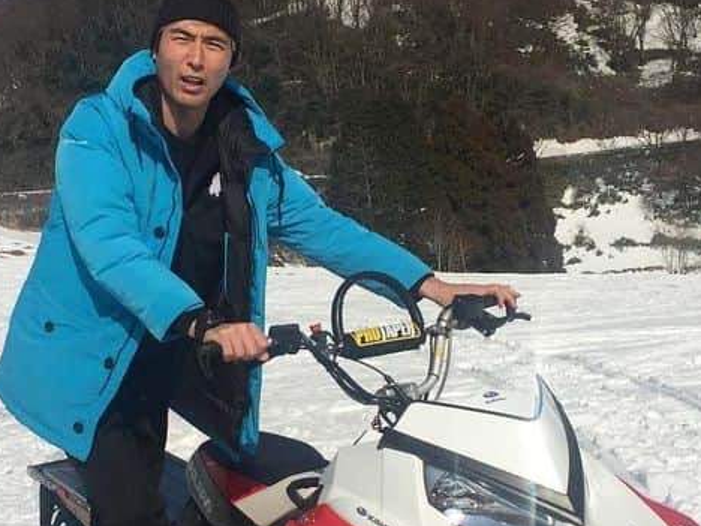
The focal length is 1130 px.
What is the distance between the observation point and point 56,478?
3.56 meters

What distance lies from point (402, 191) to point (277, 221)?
115 ft

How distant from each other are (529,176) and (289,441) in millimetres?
36565

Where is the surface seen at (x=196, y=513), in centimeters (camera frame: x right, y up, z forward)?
(-44, -71, 318)

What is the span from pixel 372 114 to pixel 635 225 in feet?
38.5

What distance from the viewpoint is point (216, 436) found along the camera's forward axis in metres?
3.10

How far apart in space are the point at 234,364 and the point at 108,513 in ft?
1.62

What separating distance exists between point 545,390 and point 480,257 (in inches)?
1358

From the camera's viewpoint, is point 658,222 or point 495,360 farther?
point 658,222

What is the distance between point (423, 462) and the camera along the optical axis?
2359 mm

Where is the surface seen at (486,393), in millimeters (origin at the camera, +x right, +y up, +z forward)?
(293, -284, 2460)

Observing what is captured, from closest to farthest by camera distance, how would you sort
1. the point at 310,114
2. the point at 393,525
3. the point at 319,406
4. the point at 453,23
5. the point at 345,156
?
the point at 393,525 < the point at 319,406 < the point at 345,156 < the point at 310,114 < the point at 453,23

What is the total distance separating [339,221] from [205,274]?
482mm

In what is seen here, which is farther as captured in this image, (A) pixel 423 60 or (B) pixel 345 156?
(A) pixel 423 60

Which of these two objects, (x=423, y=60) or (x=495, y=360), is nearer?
(x=495, y=360)

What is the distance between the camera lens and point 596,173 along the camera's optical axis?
5006 centimetres

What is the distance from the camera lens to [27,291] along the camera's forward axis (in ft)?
9.44

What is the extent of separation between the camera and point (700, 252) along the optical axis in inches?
1555

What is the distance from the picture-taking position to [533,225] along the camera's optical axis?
38283mm

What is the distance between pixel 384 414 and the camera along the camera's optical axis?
8.58 ft

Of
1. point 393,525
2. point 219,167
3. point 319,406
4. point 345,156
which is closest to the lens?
point 393,525

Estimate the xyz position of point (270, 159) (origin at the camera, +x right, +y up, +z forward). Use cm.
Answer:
(-22, 28, 306)

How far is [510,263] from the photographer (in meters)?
37.2
